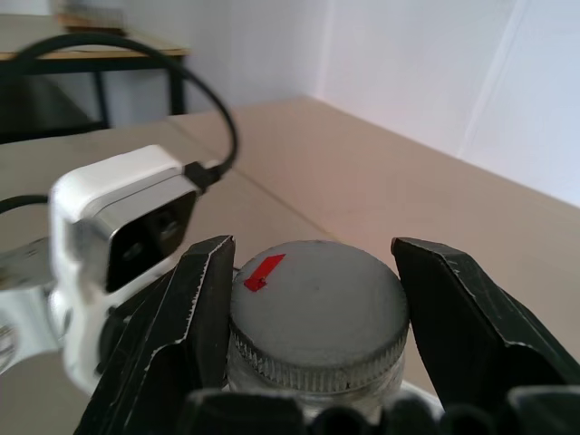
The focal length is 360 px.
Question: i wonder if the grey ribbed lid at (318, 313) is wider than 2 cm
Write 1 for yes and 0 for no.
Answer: 1

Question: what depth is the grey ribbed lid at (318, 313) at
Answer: 8.5 cm

